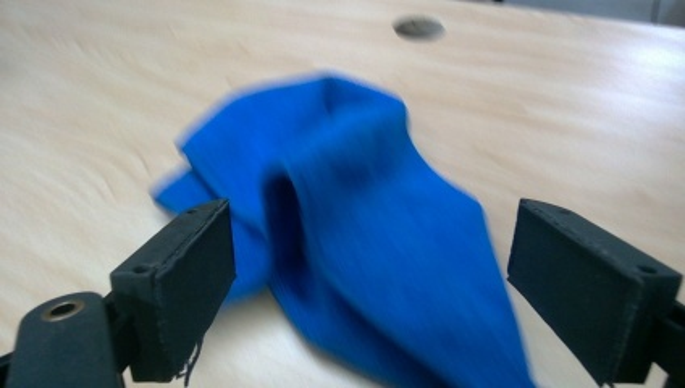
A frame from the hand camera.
Q: does the camera sit more than 630 mm from the surface at (265,20)
True or false?
A: False
Q: What is the distance between the camera and the surface at (46,214)? Roughly is fine.
A: About 216 mm
Q: Which is closer to where the photo was taken from, the surface at (283,259) or the surface at (151,46)?
A: The surface at (283,259)
Q: Please tell me the depth of the surface at (243,81) as seen from the camera. Roughly is fine.
A: About 303 mm
Q: Which is the more distant of the surface at (353,235) and the surface at (256,173)?
A: The surface at (256,173)
Q: Say how far the surface at (265,20) is from the surface at (151,46). Roughly is fine.
A: About 121 mm
Q: How far off is the surface at (283,259) from the surface at (243,81)? Roughly is fine.
A: About 189 mm
